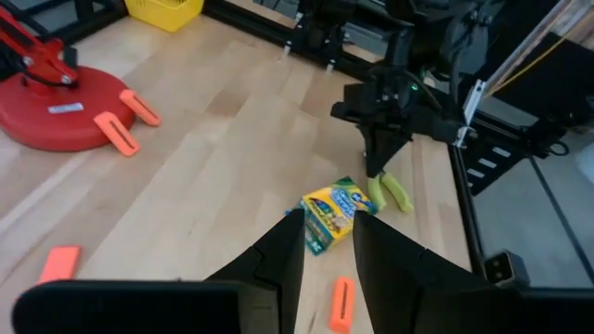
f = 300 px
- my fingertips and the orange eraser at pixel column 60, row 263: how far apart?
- 29.6cm.
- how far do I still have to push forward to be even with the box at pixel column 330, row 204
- 27.5cm.
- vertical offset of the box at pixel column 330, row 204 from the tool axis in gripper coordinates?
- Down by 12.9cm.
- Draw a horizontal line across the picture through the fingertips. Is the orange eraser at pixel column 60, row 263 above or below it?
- Below.
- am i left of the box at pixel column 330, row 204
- Yes.
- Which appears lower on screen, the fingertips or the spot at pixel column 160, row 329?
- The spot at pixel column 160, row 329.
